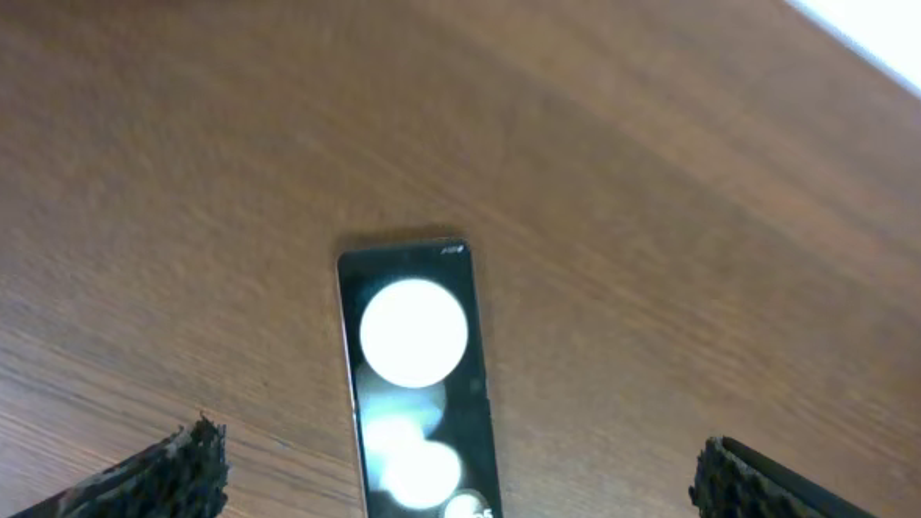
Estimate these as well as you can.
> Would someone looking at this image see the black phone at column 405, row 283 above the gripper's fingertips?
yes
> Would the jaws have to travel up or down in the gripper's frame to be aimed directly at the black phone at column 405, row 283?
down
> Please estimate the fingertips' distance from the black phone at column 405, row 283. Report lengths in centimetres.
17.9 cm
